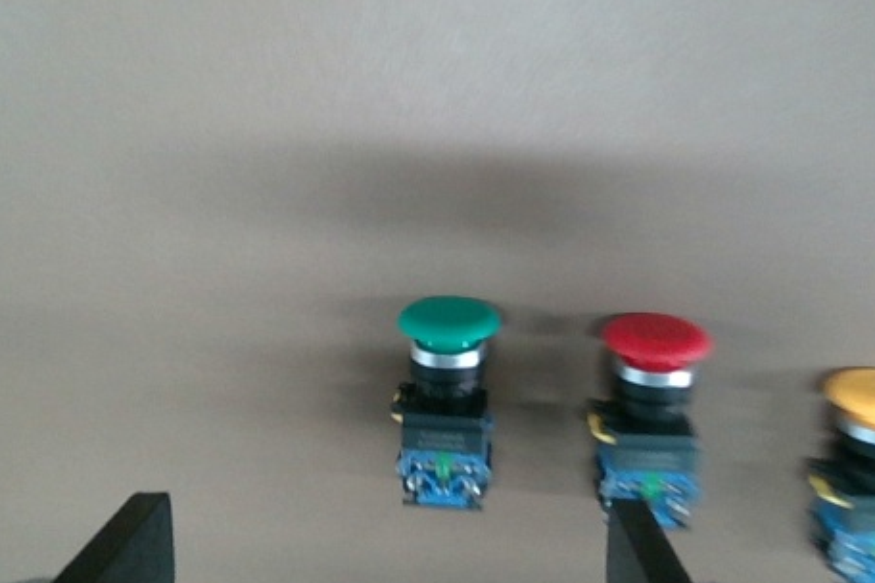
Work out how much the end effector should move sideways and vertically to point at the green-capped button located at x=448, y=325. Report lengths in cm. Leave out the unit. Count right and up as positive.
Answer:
[1.3, 1.7]
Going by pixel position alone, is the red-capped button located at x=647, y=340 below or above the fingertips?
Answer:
above
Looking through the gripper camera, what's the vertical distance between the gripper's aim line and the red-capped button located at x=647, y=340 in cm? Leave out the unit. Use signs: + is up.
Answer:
1.2
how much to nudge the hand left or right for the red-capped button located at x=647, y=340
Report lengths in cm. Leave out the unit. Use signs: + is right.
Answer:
8.6
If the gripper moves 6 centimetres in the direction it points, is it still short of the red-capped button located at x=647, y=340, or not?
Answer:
yes
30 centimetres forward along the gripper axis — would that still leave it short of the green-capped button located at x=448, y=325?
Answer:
no
